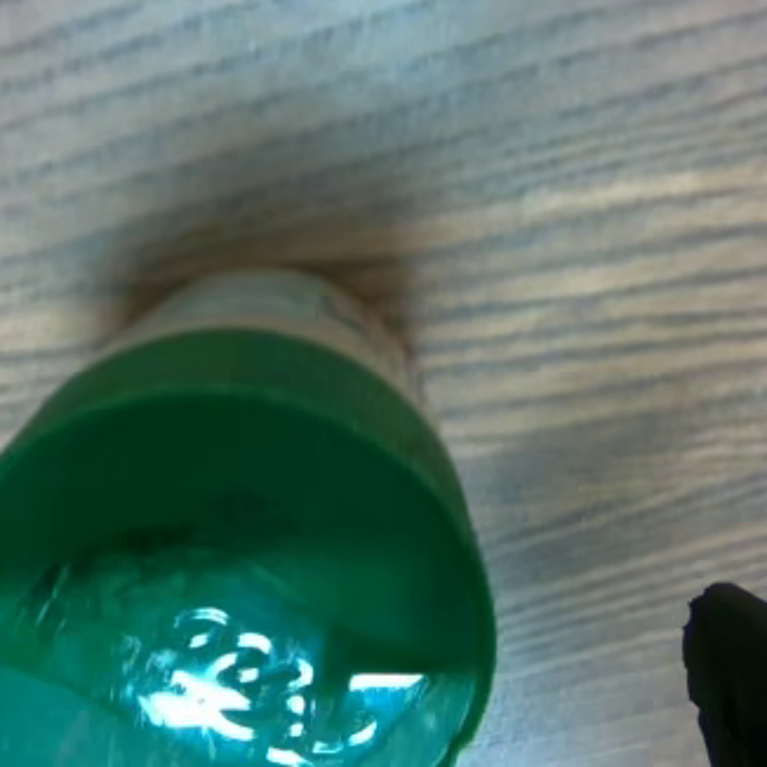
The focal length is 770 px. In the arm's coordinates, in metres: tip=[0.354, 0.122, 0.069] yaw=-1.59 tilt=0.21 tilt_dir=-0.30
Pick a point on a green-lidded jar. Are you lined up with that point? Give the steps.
Green-lidded jar: at (208, 603)
Where the gripper would land: (344, 620)
Offset right in the image ≈ -0.014 m
Offset up in the image ≈ 0.012 m
Image right, in the arm's axes = (cos(yaw), sin(yaw)) = (cos(-1.59), sin(-1.59)) = (-0.019, -1.000)
Image up, in the arm's axes = (-sin(yaw), cos(yaw)) = (1.000, -0.019)
Move = offset right · image right + offset up · image up = -0.014 · (-0.019, -1.000) + 0.012 · (1.000, -0.019) = (0.012, 0.014) m
New position = tip + move = (0.354, 0.122) + (0.012, 0.014) = (0.366, 0.136) m
Length of the move = √(0.012² + 0.014²) = 0.018 m
Lined up (within 0.02 m)? 0.018 < 0.02, so yes
